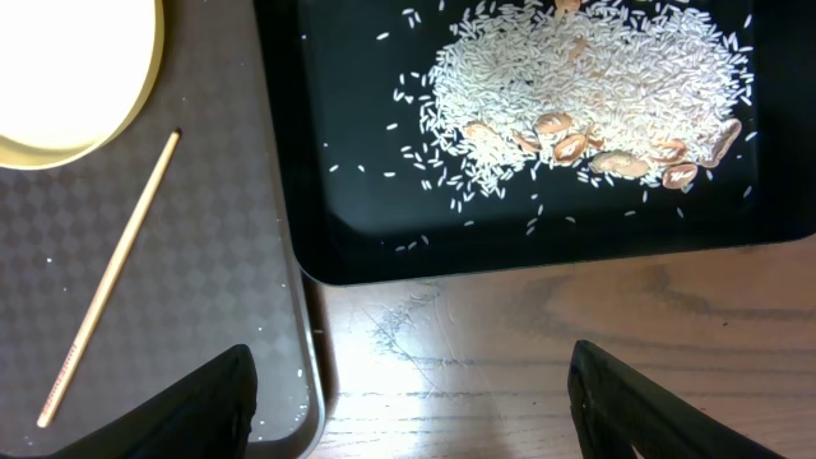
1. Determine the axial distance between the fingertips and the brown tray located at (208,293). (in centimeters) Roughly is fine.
16
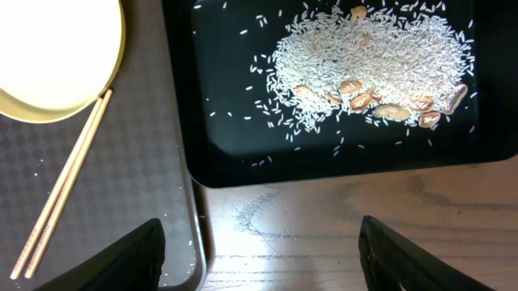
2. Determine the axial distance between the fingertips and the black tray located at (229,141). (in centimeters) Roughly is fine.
17
